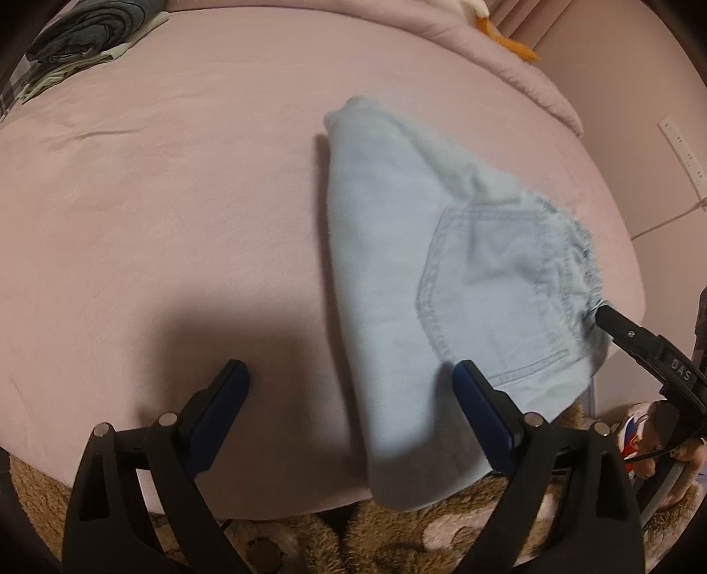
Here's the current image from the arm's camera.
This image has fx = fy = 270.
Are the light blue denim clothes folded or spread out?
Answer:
The light blue denim is folded.
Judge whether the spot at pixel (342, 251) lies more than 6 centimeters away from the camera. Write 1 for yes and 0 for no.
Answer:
1
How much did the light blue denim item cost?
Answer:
I can't tell its price from the photo.
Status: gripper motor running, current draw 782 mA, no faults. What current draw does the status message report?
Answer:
The reported current draw is 782 mA.
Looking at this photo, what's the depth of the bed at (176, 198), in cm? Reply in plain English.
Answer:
Relative to the camera, the bed at (176, 198) sits at a depth of 11.7 centimeters.
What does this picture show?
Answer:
A pair of black gripper jaws with blue pads is over a pink bed with a piece of light blue denim clothing on it, with more folded clothes at the far left and brown fluffy material along the near edge.
